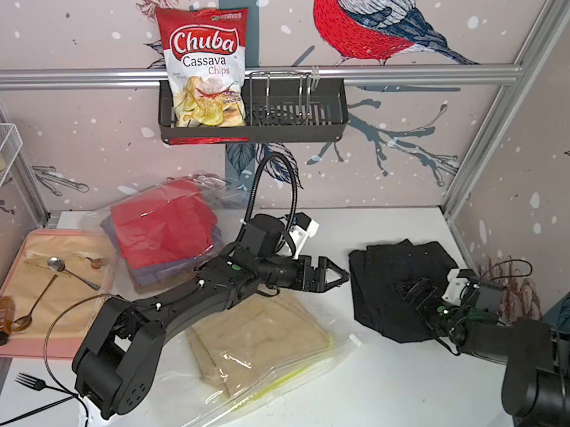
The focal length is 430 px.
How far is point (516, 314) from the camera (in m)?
1.00
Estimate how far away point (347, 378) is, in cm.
91.5
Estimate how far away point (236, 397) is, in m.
0.82
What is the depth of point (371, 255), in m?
1.05
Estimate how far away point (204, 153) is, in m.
1.15
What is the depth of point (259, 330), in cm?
87.5
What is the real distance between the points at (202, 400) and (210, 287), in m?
0.30
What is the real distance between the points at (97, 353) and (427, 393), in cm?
70.3
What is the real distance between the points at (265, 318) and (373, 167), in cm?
57.9
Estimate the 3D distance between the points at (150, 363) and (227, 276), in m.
0.20
